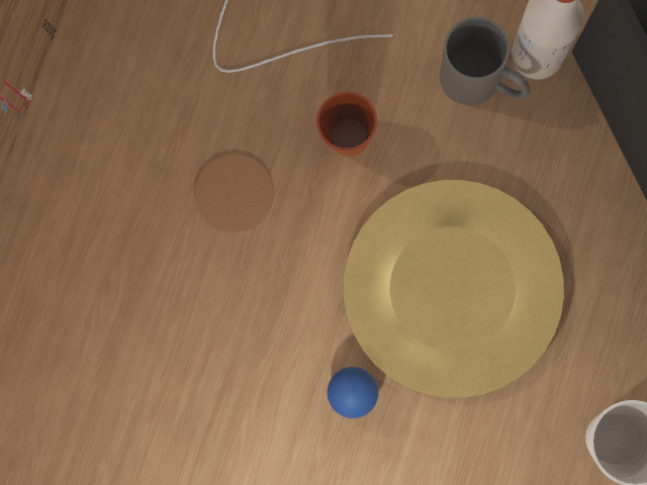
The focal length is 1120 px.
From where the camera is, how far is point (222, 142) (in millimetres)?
1306

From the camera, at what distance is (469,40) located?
127.0 cm

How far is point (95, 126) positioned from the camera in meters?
1.318

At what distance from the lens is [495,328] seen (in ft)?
4.114

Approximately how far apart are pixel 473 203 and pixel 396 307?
0.480 ft

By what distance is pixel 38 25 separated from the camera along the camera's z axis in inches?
50.51

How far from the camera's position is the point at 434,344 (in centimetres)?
125.6

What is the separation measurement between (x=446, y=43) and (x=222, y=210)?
0.318 metres

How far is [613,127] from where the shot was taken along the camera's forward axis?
126.8 centimetres

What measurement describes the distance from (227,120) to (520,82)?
34.1 centimetres

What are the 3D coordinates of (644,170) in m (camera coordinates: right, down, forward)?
(0.350, -0.079, 1.224)

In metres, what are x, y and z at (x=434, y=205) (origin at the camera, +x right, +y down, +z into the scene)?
(0.125, -0.042, 1.269)

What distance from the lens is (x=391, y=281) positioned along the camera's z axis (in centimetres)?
126.8

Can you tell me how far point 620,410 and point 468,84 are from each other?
1.267 feet

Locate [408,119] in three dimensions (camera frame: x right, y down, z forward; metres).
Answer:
(0.099, -0.142, 1.296)

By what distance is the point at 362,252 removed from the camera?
126.5 cm
